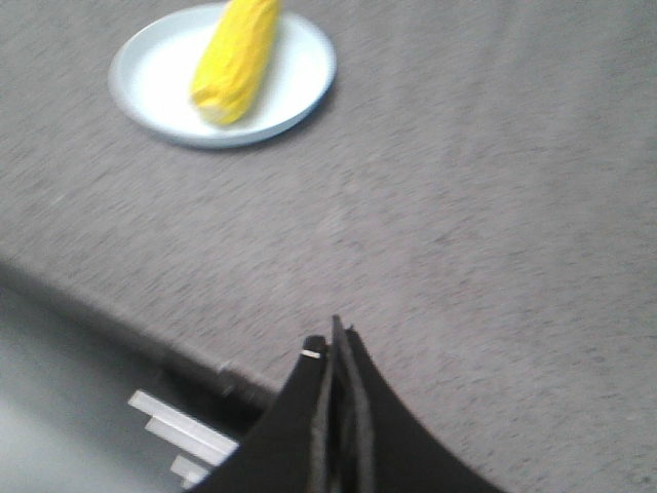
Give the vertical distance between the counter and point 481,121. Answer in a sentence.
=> It's 0.000m up.
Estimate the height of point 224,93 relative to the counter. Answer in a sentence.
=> Its height is 0.038m.
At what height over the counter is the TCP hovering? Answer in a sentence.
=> I'd estimate 0.173m.
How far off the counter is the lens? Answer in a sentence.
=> The camera is at 0.284m.
